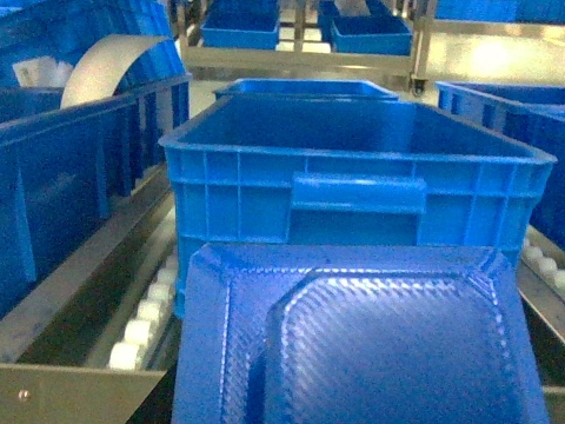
<question>Find how much deeper the spot at [65, 80] is than the spot at [505, 164] in this image. I need it in centimeters. Digits only.</question>
<answer>41.9</answer>
<question>Is the camera more than 100 centimetres away from the spot at [553, 117]?</question>
<answer>No.</answer>
<question>does the spot at [38, 164] sit further than 100 centimetres away from the lens</question>
<answer>No.</answer>
<question>How far away does the spot at [30, 302] sit from the point where this was shot? I need it in centimeters. Digits only.</question>
<answer>42.1</answer>
